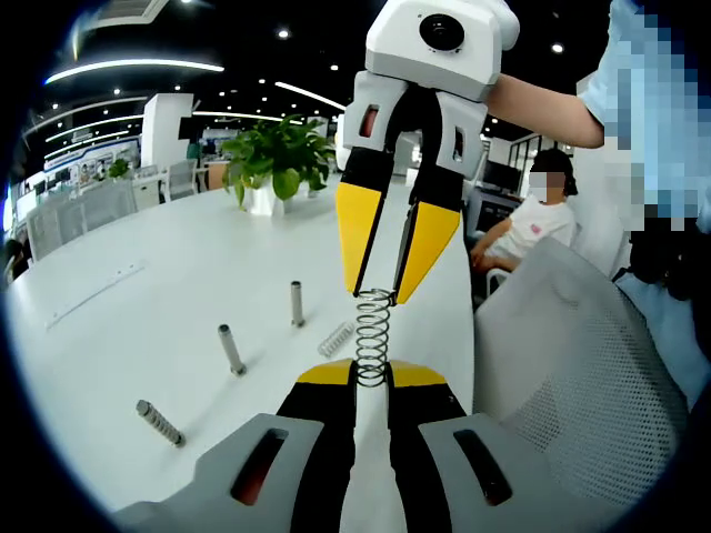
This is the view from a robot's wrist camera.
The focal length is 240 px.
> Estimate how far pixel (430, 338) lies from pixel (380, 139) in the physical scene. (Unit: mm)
Around 241 mm, point to point.
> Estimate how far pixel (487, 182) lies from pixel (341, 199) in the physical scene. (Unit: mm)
Around 3619 mm, point to point.
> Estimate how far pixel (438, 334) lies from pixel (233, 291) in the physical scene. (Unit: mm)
Around 295 mm, point to point.
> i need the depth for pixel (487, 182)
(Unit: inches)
119.0 in from the camera.
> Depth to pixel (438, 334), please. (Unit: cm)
Approximately 28.0 cm.
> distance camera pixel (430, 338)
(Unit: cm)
Its depth is about 27.5 cm.
